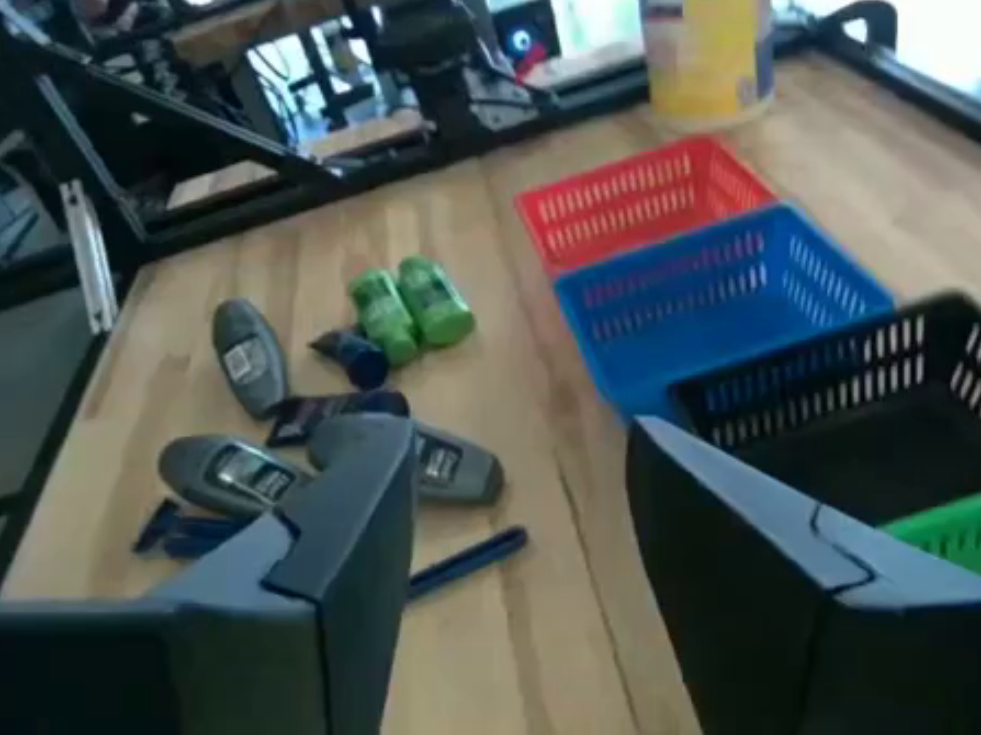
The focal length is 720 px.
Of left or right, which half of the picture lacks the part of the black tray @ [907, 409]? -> left
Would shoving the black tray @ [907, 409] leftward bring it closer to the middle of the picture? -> yes
